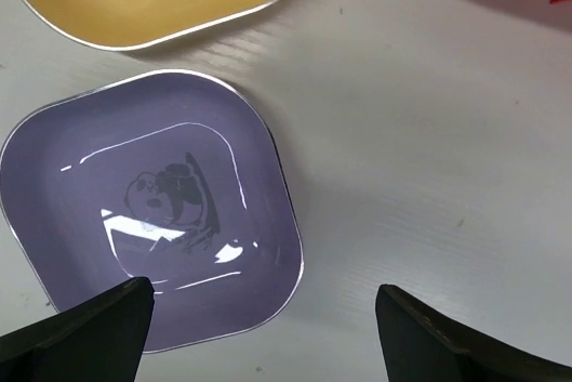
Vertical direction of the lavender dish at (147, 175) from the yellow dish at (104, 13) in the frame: down
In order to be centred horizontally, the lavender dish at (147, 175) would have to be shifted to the right.
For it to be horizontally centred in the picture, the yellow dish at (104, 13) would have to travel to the right.
